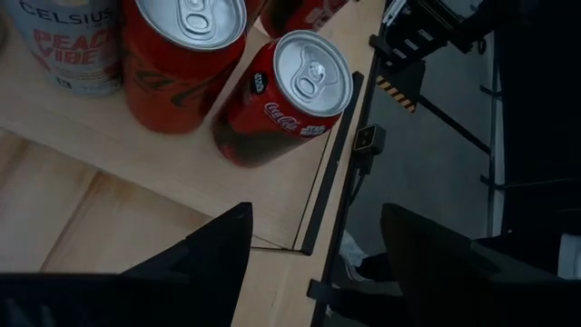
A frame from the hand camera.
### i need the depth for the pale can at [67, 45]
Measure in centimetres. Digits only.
15.5

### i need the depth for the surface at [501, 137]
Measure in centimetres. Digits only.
243.0

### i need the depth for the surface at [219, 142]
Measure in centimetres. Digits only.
24.9

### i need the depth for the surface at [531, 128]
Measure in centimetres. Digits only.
226.5

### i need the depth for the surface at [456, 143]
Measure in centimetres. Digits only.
214.8

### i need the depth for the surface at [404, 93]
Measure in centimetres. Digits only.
194.2

